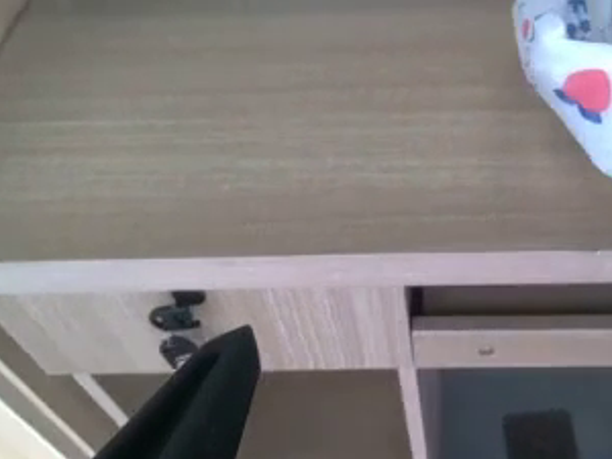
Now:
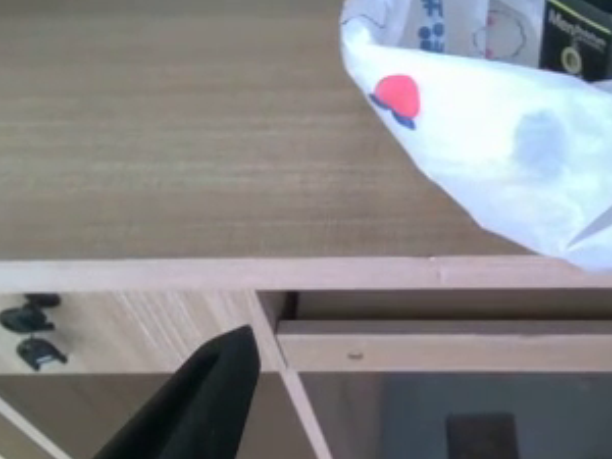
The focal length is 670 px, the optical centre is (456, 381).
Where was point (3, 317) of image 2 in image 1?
[153, 315]
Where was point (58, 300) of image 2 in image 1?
[201, 298]
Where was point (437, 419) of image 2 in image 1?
[496, 417]
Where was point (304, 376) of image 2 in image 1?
[421, 372]
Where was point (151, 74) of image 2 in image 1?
[281, 72]
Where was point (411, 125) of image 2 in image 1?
[597, 119]
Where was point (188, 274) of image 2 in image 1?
[352, 270]
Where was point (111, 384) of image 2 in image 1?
hidden
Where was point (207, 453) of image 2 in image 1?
on the gripper
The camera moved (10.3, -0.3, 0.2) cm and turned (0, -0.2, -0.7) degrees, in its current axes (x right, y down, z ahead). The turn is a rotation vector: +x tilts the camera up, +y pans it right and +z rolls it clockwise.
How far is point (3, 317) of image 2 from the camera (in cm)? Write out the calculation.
In image 1: (153, 315)
Lens distortion: too large to triangulate
Depth ≈ 43.5 cm
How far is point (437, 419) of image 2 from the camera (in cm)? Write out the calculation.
In image 1: (496, 417)
Lens distortion: small
Corrected for the turn = (496, 417) rotated by (0, 0.2, 0.7) degrees = (498, 418)
Shift in x = 498 − 437 = 61 px
Pixels from centre = 498 − 456 = 42 px
Depth = (focal length × move right − pixels from centre × move ahead) ÷ shift = (670 × 10.3 − 42 × 0.2) ÷ 61 = (6901 − 8.4) ÷ 61 = 6892.6 ÷ 61 = 113.0 cm
